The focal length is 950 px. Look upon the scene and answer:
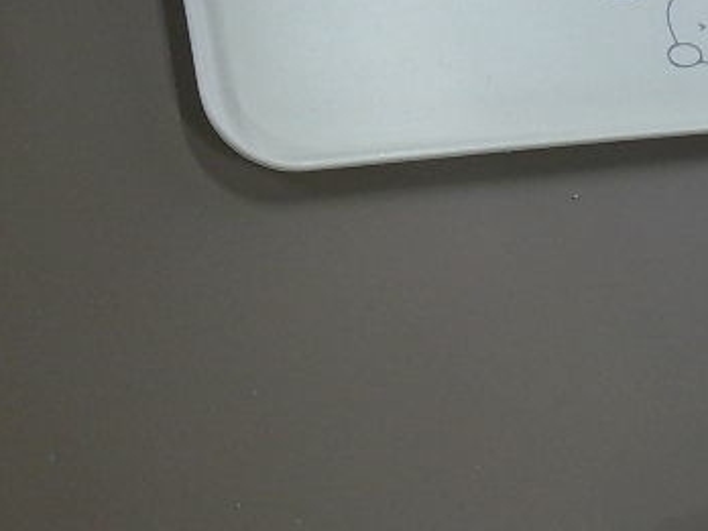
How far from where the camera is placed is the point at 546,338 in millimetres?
383

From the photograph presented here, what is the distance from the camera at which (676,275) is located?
15.99 inches

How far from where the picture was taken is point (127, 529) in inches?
12.83

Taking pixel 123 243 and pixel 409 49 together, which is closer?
pixel 123 243

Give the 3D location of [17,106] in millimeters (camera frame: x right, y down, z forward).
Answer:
(-118, -56, 349)

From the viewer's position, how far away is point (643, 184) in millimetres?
412

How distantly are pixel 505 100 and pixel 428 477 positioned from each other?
161 mm

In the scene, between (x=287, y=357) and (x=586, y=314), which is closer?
(x=287, y=357)

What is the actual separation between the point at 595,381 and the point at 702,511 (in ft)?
0.237

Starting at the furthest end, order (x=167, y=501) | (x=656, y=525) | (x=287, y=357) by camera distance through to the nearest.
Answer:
(x=656, y=525) > (x=287, y=357) > (x=167, y=501)

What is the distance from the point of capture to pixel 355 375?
1.176ft

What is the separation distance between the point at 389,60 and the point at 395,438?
0.154 meters

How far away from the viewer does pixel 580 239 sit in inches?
15.64

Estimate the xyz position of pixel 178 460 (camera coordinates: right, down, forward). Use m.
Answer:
(-0.060, 0.068, 0.335)

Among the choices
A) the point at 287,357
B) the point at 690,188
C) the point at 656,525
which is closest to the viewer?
the point at 287,357

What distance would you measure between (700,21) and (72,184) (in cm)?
29.3

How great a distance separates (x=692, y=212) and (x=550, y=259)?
0.078m

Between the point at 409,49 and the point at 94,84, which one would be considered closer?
the point at 94,84

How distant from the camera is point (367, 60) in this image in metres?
0.388

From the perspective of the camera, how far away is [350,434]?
13.89 inches

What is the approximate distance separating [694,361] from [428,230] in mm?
132

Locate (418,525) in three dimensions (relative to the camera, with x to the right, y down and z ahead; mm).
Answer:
(24, 97, 351)

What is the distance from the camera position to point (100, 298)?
1.119ft
